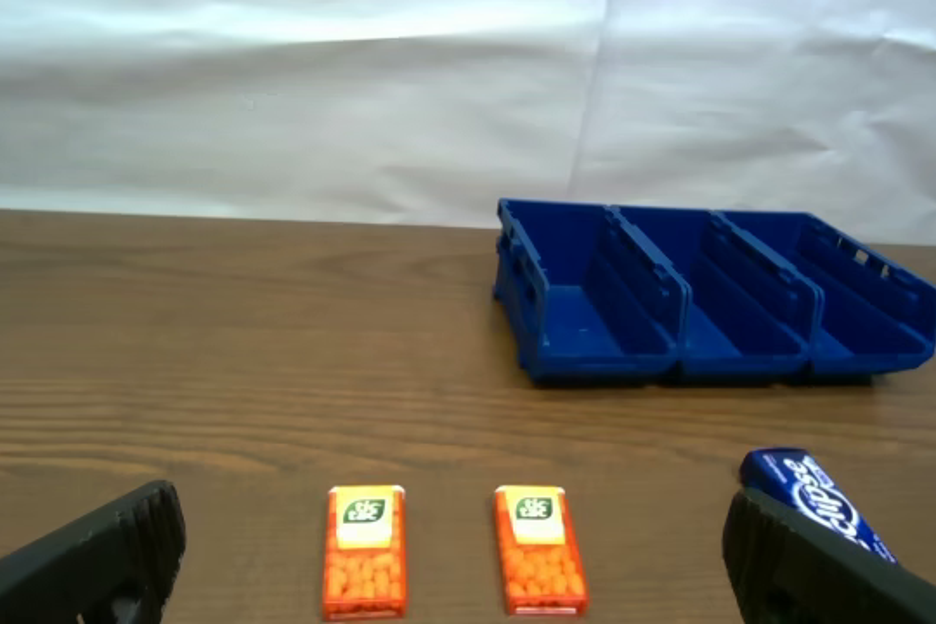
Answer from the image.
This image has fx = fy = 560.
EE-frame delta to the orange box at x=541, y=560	0.038 m right, then 0.142 m down, then 0.112 m forward
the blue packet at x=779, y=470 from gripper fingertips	0.286 m
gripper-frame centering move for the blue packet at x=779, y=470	0.175 m right, then 0.141 m down
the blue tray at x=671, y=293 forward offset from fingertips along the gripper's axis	0.277 m
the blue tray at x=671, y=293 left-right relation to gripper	right
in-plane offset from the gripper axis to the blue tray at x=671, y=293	0.134 m right, then 0.080 m down
